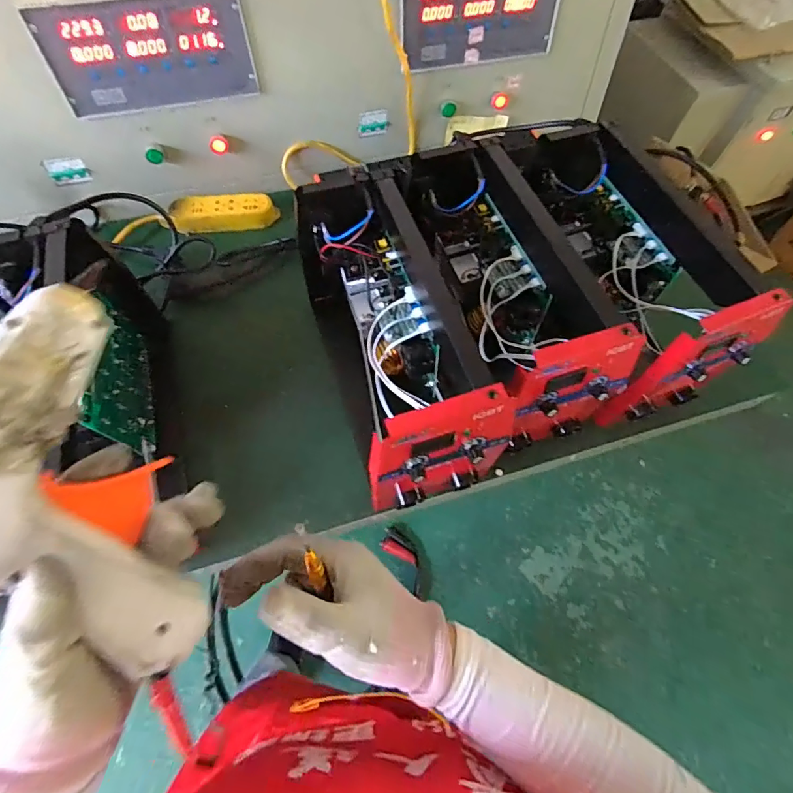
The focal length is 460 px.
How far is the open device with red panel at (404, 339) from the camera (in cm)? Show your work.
Edges: (352, 168), (449, 493)
Physical span ≈ 41.9 cm
Span in the image = sqrt((449 - 352)^2 + (493 - 168)^2) = 339 px
Depth = focal length * physical span / span in the image = 460 * 41.9 / 339 = 56.9 cm
